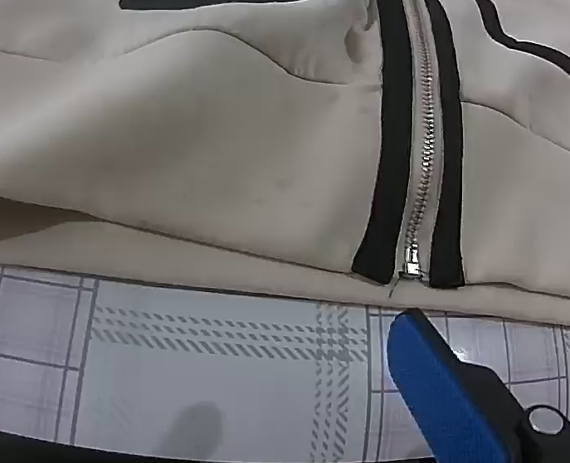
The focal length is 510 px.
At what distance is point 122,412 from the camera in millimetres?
115

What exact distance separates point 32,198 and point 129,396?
0.197ft

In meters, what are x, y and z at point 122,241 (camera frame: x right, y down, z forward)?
(-0.045, 0.003, 0.137)

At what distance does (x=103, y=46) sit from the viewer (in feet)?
0.528

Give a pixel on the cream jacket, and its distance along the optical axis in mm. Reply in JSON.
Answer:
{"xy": [224, 81], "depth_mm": 155}

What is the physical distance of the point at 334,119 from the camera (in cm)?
16.6

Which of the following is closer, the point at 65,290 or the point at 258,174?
the point at 65,290

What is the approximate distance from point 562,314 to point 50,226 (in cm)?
17.1

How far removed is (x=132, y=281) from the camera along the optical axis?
134mm

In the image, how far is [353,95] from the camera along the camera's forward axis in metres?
0.172

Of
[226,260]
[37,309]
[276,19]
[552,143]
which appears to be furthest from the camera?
[552,143]

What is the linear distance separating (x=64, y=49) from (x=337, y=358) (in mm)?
134

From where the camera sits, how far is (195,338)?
5.08 inches

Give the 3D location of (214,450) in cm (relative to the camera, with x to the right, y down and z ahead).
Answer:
(-1.5, 5.4, 11.7)

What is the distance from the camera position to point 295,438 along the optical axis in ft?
0.406

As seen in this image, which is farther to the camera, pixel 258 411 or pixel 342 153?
pixel 342 153

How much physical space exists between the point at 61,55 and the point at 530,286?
18.0 centimetres

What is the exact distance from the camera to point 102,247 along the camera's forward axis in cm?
13.5
